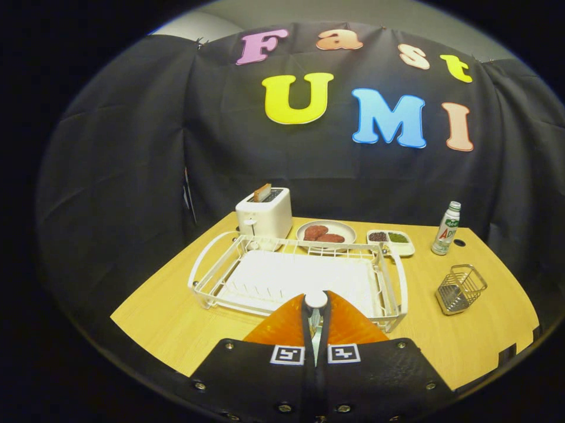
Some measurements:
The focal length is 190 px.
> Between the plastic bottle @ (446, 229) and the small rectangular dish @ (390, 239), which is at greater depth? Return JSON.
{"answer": "small rectangular dish"}
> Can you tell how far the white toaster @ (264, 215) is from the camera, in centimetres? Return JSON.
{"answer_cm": 53.3}
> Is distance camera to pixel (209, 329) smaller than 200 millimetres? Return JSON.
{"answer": false}
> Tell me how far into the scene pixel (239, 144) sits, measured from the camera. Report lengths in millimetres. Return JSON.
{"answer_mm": 861}
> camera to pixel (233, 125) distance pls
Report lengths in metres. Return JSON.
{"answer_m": 0.831}
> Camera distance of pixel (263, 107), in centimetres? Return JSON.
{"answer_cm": 77.1}
